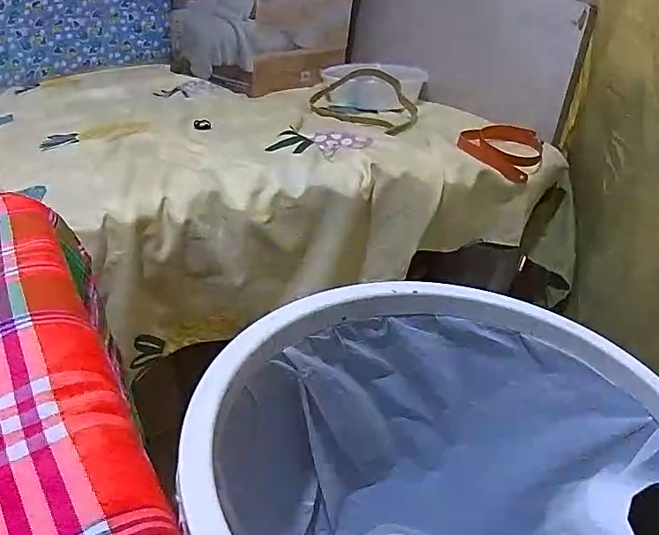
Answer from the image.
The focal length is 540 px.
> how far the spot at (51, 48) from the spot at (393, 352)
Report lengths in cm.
135.7 centimeters
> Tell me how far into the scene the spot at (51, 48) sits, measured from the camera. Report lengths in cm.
120.9 centimeters
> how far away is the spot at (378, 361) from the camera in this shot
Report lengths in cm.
29.5 centimeters
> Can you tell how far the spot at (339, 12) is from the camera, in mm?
1267 millimeters
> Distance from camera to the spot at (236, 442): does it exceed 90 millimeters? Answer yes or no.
yes
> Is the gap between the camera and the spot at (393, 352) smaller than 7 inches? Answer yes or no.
no
